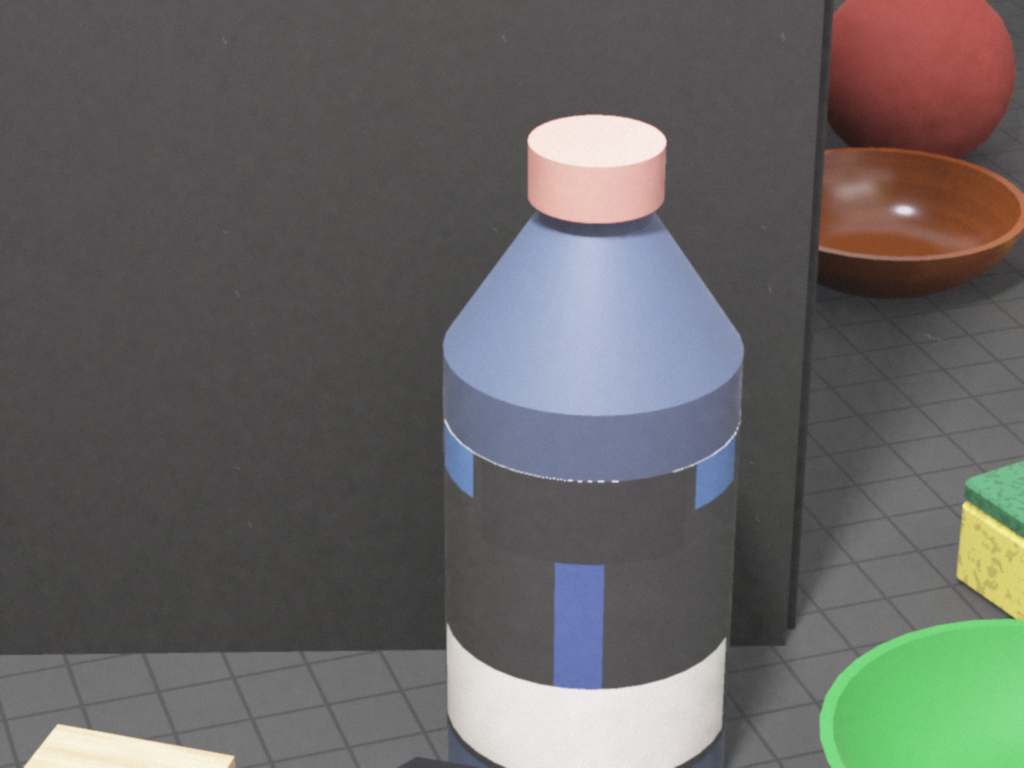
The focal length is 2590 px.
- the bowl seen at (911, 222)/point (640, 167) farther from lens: The bowl seen at (911, 222)
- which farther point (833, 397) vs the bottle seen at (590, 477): Point (833, 397)
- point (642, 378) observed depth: 55.9cm
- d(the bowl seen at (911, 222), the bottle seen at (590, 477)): 38.1cm
